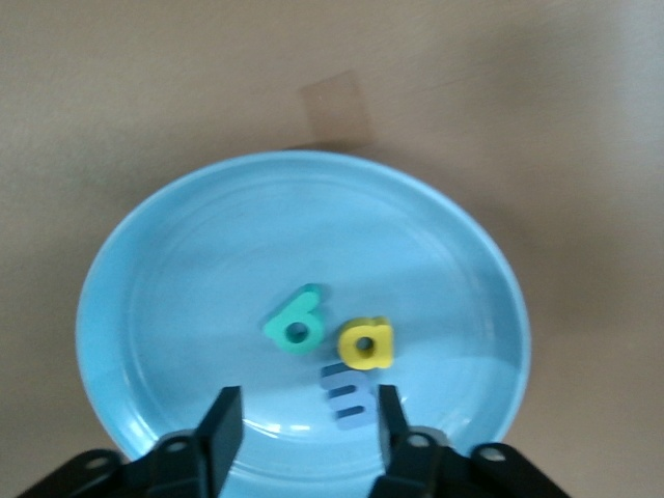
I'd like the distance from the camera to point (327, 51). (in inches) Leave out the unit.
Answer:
6.1
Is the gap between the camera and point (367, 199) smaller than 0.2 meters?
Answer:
Yes
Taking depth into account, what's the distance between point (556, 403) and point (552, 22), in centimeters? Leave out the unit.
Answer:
18.1
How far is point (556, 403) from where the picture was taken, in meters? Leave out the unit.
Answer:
0.212
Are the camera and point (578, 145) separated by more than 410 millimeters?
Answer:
No
